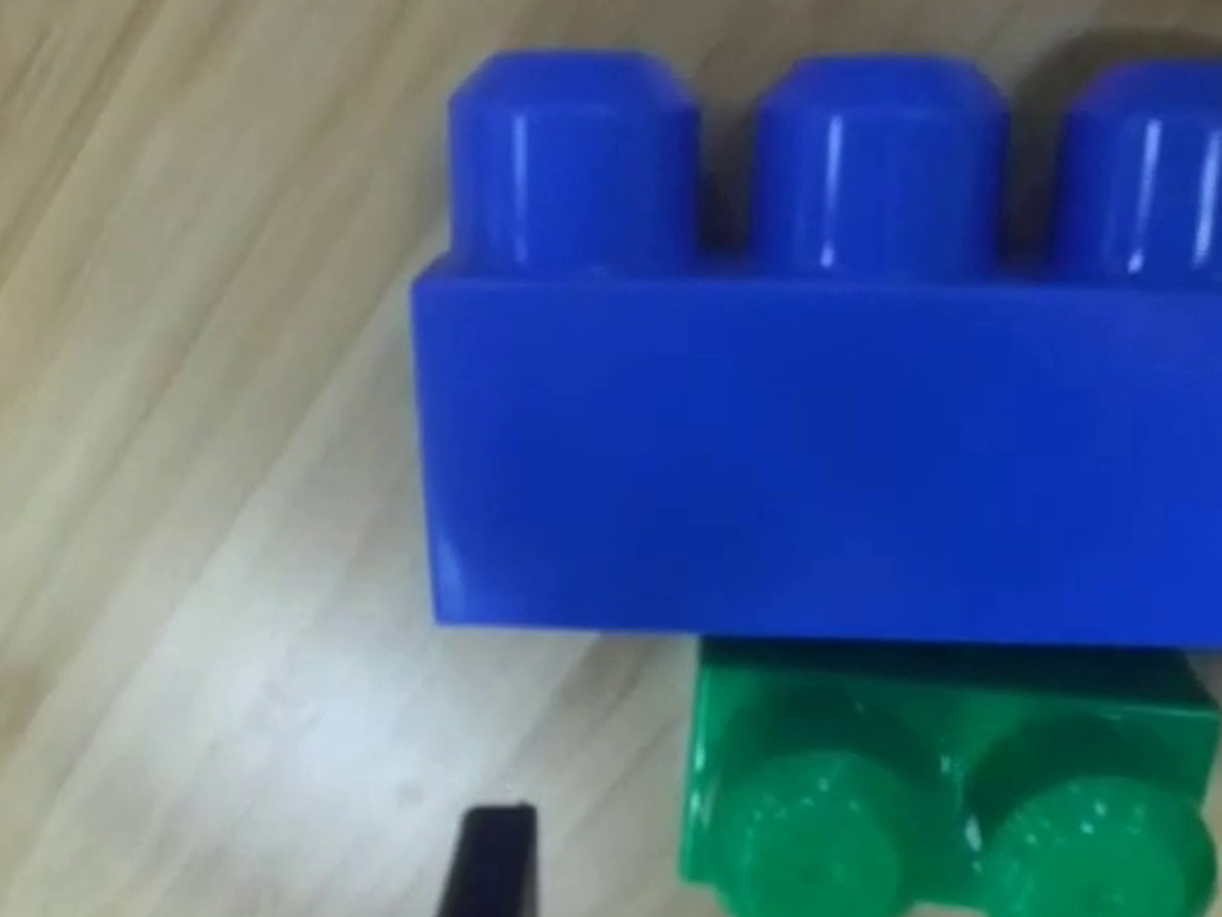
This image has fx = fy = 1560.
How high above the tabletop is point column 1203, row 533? 0.031 m
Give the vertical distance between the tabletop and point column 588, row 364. 0.031 m
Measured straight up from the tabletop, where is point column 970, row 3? 0.000 m
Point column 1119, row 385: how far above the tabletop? 0.031 m
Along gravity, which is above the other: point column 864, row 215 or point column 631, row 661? point column 864, row 215
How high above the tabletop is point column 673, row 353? 0.031 m
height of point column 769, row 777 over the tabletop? 0.036 m
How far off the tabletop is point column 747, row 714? 0.022 m
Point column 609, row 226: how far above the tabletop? 0.028 m
